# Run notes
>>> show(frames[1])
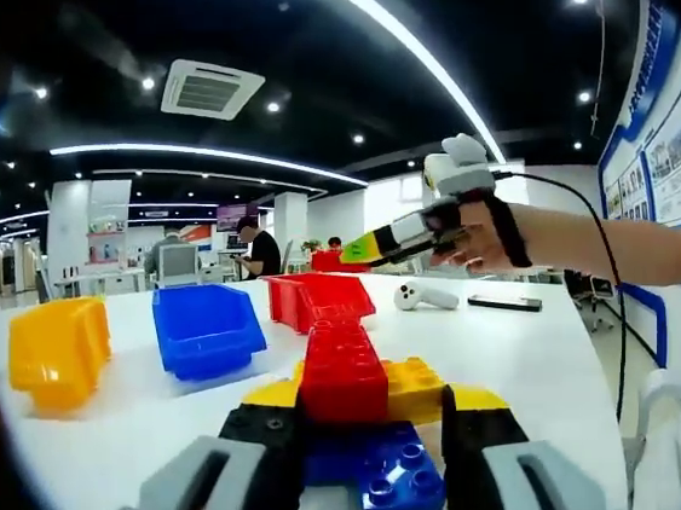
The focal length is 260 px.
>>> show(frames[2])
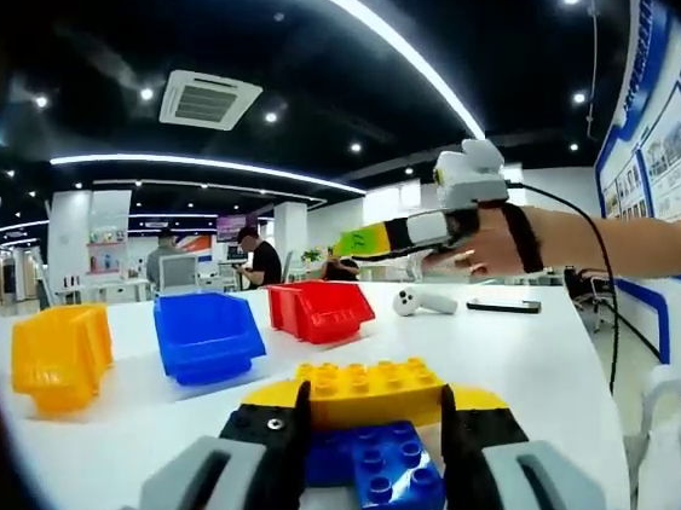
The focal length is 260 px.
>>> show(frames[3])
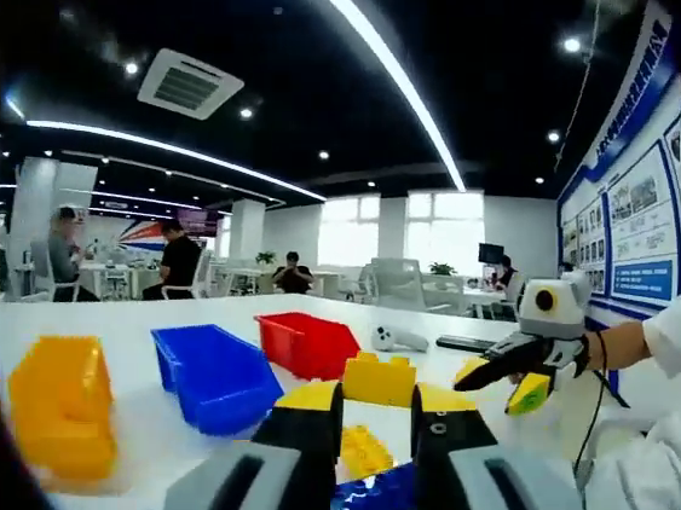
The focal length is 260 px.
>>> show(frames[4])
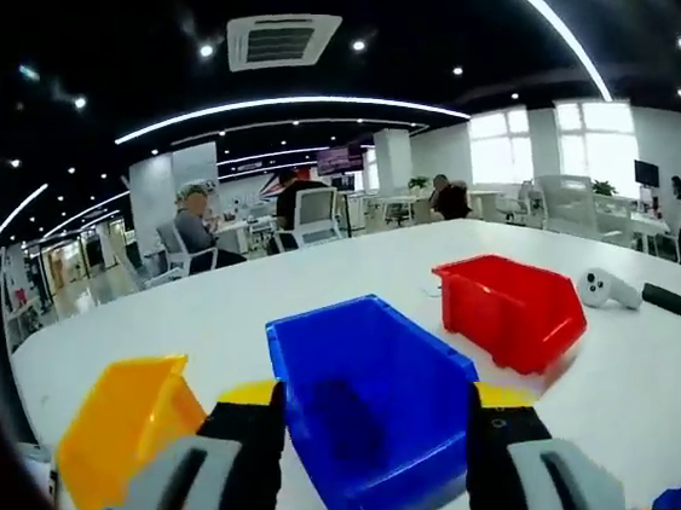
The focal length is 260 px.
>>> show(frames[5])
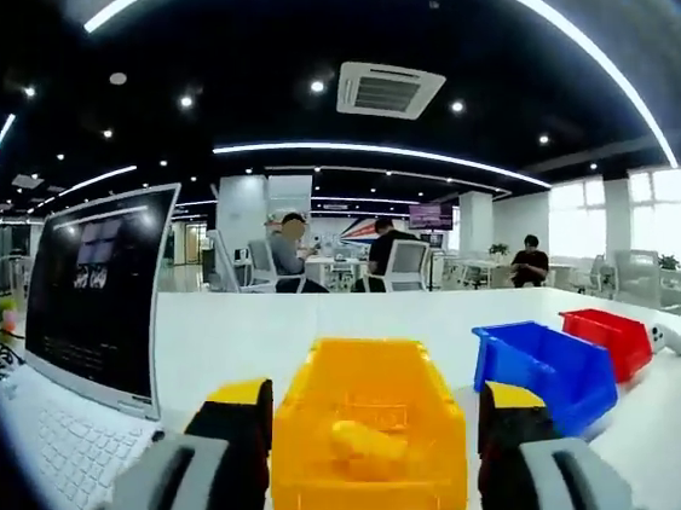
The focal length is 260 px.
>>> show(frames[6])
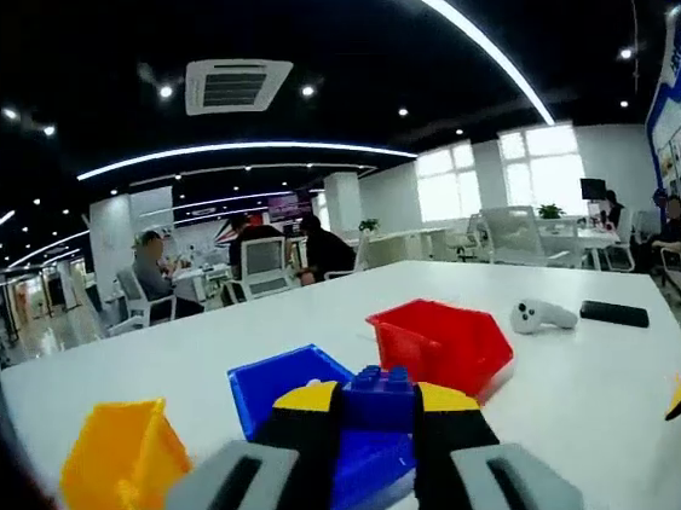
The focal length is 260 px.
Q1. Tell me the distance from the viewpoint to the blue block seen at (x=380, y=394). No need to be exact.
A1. 9 cm

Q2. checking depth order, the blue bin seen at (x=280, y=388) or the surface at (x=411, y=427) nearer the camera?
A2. the surface at (x=411, y=427)

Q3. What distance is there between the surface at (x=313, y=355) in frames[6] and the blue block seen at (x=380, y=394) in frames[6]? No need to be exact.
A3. 20 cm

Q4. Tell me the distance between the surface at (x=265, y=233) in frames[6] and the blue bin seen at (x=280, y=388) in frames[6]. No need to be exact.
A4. 220 cm

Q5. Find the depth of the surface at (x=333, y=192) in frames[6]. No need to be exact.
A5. 591 cm

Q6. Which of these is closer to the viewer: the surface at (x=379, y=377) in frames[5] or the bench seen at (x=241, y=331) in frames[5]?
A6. the surface at (x=379, y=377) in frames[5]

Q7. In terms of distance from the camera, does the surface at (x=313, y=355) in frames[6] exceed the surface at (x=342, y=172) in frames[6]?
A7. no

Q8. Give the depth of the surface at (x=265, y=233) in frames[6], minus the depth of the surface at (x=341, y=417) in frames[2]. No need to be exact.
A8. 223 cm

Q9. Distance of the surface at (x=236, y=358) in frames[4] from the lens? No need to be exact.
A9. 30 cm

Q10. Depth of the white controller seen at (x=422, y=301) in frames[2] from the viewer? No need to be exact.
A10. 48 cm

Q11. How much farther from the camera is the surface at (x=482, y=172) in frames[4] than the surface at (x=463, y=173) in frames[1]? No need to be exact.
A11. 428 cm

